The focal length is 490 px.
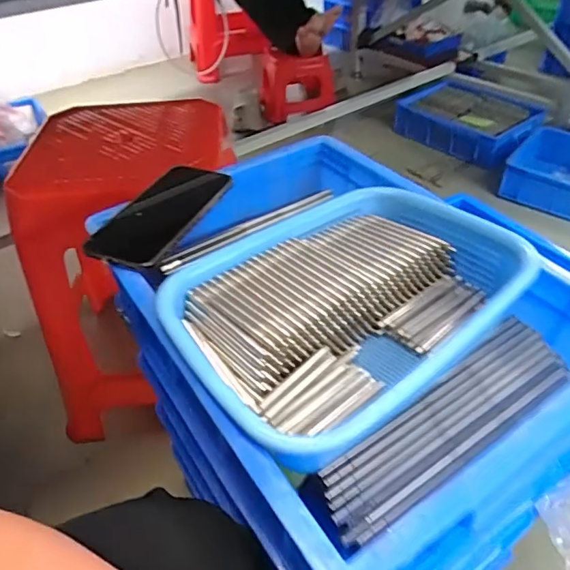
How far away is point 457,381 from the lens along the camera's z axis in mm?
399

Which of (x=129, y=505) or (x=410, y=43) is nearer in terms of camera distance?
(x=129, y=505)

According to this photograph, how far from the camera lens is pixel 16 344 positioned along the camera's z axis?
3.528 feet

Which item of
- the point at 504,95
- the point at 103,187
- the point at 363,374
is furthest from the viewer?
the point at 504,95

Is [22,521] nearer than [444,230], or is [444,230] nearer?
[22,521]

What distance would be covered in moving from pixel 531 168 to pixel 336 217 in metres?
1.064

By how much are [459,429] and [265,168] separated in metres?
0.353

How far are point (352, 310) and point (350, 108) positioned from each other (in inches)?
56.88

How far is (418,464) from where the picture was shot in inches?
13.91

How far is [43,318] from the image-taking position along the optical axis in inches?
27.86

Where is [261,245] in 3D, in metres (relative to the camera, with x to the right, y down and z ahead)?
(-0.022, -0.037, 0.450)

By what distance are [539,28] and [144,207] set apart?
2129 millimetres

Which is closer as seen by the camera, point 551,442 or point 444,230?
point 551,442

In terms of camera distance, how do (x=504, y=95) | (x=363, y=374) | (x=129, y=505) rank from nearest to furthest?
(x=129, y=505), (x=363, y=374), (x=504, y=95)

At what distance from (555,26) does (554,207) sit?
1.289m

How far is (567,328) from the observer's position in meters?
0.413

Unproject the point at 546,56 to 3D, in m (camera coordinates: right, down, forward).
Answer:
(1.233, -1.079, 2.313)

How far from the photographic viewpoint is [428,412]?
1.241 feet

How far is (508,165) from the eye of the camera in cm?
135.1

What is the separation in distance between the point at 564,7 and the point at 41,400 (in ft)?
8.063

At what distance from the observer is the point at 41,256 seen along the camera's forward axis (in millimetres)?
645

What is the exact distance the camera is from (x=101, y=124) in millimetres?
728

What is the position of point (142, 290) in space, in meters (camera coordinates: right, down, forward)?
(-0.117, 0.005, 0.402)
